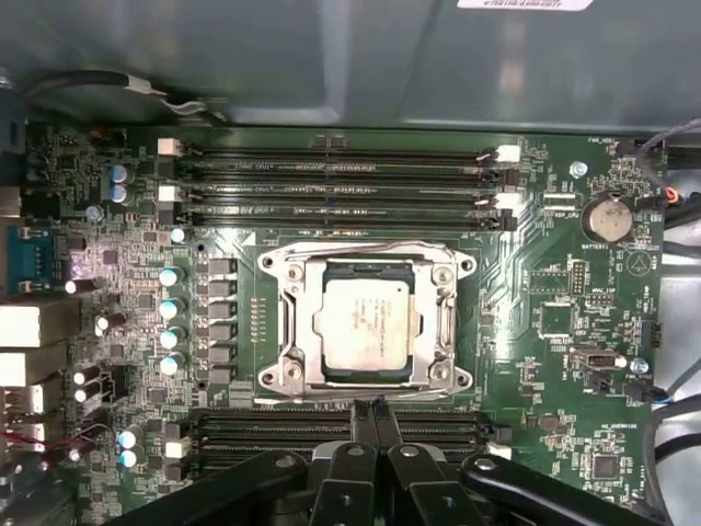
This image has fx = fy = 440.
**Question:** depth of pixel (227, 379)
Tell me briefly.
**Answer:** The depth of pixel (227, 379) is 20.5 centimetres.

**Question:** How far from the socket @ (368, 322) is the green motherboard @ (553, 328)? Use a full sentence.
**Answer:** The direct distance between the green motherboard @ (553, 328) and the socket @ (368, 322) works out to 9.2 centimetres.

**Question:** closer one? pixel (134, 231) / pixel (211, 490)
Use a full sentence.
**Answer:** Of pixel (211, 490) and pixel (134, 231), the one nearer the lens is pixel (211, 490).

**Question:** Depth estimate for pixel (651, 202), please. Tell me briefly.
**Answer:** The depth at pixel (651, 202) is 20.4 centimetres.

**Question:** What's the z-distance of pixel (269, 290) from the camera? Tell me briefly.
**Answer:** Looking through the camera, pixel (269, 290) is about 20.9 centimetres away.

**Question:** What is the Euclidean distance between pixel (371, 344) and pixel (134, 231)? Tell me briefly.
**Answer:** Pixel (371, 344) and pixel (134, 231) sit about 12.5 centimetres from each other.

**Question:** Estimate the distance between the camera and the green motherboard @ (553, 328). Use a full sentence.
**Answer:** Seen from the camera, the green motherboard @ (553, 328) lies at a depth of 21.2 centimetres.

